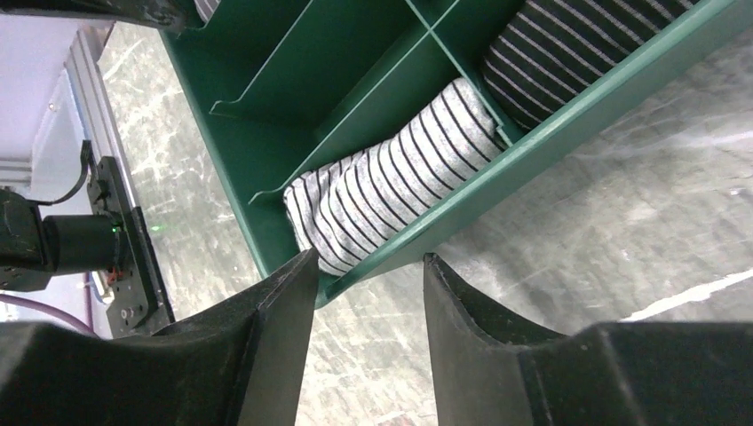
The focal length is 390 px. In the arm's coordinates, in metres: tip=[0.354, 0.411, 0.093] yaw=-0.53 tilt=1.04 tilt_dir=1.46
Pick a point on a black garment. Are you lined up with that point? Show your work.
Black garment: pixel (566, 40)
Spot straight below the gripper: (368, 259)
Gap right in the image ≈ 0.068 m
Gap up in the image ≈ 0.076 m
Image right, in the arm's axes = (cos(yaw), sin(yaw)) = (cos(-0.53), sin(-0.53)) = (0.863, -0.506)
Image up, in the arm's axes = (-sin(yaw), cos(yaw)) = (0.506, 0.863)
Move = gap right · image right + gap up · image up = 0.068 · (0.863, -0.506) + 0.076 · (0.506, 0.863) = (0.097, 0.031) m
Target = tip + move = (0.354, 0.411) + (0.097, 0.031) = (0.451, 0.442) m
Length of the move = √(0.097² + 0.031²) = 0.102 m
Lined up (within 0.02 m)? 0.102 ≥ 0.02, so no
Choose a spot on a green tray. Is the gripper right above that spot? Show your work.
Green tray: pixel (309, 74)
Spot straight below the gripper: (368, 259)
Gap right in the image ≈ -0.061 m
Gap up in the image ≈ 0.095 m
Image right, in the arm's axes = (cos(yaw), sin(yaw)) = (cos(-0.53), sin(-0.53)) = (0.863, -0.506)
Image up, in the arm's axes = (-sin(yaw), cos(yaw)) = (0.506, 0.863)
Move = gap right · image right + gap up · image up = -0.061 · (0.863, -0.506) + 0.095 · (0.506, 0.863) = (-0.005, 0.113) m
Target = tip + move = (0.354, 0.411) + (-0.005, 0.113) = (0.349, 0.524) m
Length of the move = √((-0.005)² + 0.113²) = 0.113 m
Lined up (within 0.02 m)? 0.113 ≥ 0.02, so no
